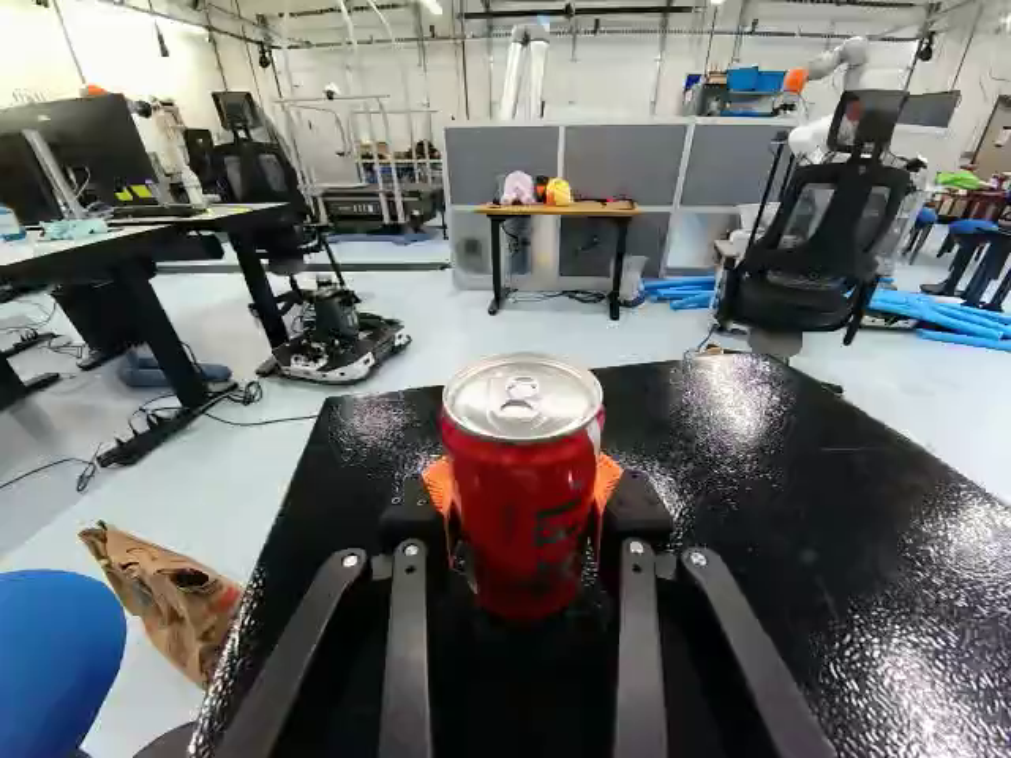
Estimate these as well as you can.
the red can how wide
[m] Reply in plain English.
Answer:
I'd estimate 0.048 meters.
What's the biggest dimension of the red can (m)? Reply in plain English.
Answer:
I'd guess 0.115 meters.
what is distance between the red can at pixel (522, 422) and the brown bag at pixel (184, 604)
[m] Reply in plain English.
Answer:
About 0.959 meters apart.
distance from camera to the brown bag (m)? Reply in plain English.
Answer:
0.708 meters or so.
